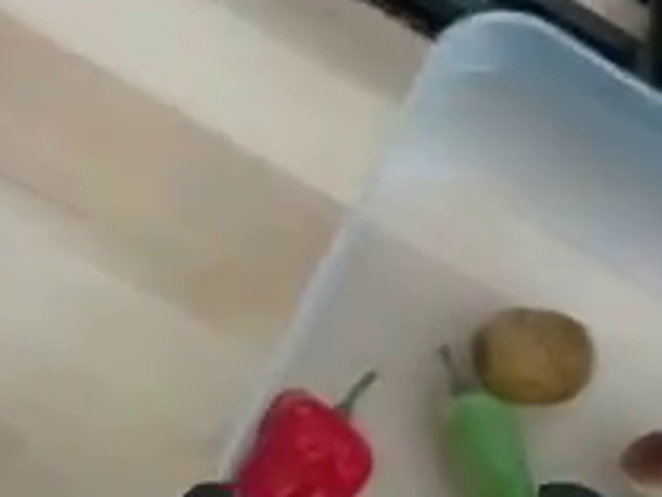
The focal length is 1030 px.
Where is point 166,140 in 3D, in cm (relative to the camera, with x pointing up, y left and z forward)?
(2.6, 4.1, 25.9)

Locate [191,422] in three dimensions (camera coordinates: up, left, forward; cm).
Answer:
(-4.2, 3.3, 24.3)

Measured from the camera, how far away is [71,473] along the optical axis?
234 mm

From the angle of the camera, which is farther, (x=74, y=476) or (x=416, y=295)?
(x=416, y=295)

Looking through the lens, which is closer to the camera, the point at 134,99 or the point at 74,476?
the point at 74,476

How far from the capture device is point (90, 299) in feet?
0.805

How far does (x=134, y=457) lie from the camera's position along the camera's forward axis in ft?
0.780

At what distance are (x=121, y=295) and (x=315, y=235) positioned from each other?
0.051m

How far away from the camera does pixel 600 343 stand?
0.873ft

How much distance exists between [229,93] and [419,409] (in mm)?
93

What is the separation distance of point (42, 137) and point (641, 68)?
15.1cm

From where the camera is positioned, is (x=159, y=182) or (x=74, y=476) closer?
(x=74, y=476)

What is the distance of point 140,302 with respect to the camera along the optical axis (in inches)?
9.75

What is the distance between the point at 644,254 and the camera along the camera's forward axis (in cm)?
26.7

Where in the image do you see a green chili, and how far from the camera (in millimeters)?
[489,473], 242 millimeters

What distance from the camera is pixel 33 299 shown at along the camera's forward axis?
24.2cm

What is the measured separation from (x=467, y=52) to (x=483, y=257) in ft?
0.226

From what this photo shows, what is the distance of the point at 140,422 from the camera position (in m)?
0.240

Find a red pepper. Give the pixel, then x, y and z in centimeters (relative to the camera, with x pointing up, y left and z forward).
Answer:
[302, 460], at (-4.7, 0.6, 22.6)
